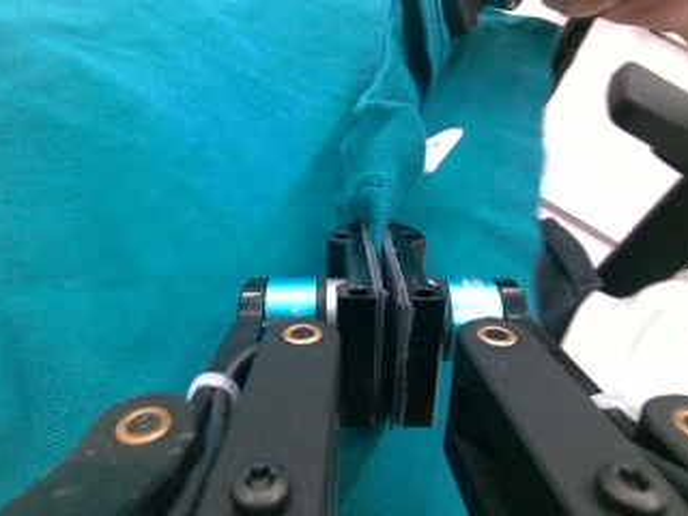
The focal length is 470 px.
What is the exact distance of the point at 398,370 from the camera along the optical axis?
0.089m

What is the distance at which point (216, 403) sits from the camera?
0.067m

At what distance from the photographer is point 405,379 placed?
0.291ft

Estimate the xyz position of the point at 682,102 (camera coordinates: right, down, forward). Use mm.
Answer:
(266, -123, 372)

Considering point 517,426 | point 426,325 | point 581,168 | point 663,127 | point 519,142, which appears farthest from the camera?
point 581,168

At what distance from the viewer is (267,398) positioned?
2.36 inches

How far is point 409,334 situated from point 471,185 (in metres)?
0.128

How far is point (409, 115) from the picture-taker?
157 millimetres

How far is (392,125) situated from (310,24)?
107 mm

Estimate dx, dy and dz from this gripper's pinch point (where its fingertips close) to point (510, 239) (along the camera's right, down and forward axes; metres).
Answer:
(0.060, -0.015, 0.073)

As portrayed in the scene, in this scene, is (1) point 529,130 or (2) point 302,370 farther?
(1) point 529,130

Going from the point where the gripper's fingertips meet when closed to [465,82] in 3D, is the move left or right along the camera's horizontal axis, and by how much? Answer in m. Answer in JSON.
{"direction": "right", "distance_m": 0.054}

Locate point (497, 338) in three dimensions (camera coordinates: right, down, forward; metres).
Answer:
(0.025, 0.013, 0.077)

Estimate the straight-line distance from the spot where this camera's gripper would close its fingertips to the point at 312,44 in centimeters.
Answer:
15.3

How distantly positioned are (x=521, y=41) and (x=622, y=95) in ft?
0.470

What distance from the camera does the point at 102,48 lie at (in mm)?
174

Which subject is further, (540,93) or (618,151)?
(618,151)

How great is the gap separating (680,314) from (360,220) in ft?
0.915

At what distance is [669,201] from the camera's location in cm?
39.8

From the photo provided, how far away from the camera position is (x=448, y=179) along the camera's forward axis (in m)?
0.199

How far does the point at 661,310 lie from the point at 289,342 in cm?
32.8

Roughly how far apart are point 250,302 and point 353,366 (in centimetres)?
2.4

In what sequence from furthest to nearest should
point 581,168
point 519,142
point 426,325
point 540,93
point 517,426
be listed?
point 581,168
point 540,93
point 519,142
point 426,325
point 517,426

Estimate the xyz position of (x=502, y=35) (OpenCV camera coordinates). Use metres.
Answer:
(0.089, -0.125, 0.264)

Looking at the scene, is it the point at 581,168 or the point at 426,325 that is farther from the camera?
the point at 581,168

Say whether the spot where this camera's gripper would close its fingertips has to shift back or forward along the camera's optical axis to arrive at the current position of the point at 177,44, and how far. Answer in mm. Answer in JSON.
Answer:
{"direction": "forward", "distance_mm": 76}

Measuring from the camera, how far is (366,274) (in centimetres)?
9.4
